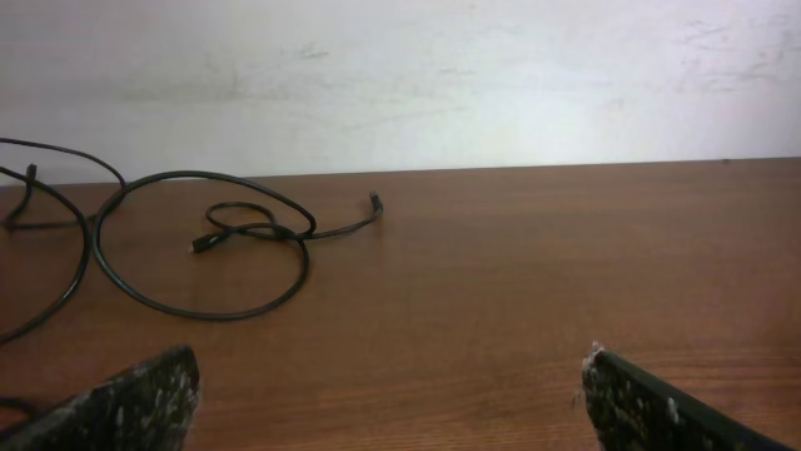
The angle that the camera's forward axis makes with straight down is 59 deg.
